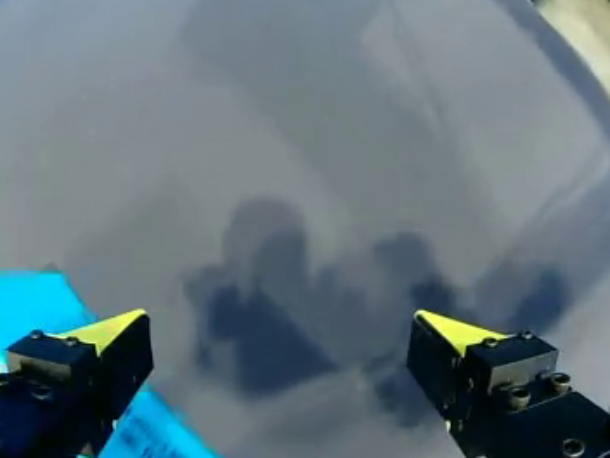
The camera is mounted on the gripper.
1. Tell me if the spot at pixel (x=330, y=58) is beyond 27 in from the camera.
No
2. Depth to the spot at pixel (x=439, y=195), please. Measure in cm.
Approximately 32.5 cm
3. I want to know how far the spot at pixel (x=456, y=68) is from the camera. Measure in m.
Approximately 0.337 m
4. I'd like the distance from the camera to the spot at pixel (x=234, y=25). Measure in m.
Approximately 0.326 m
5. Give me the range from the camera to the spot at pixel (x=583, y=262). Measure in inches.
Approximately 13.1 in
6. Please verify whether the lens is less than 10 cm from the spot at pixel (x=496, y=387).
Yes
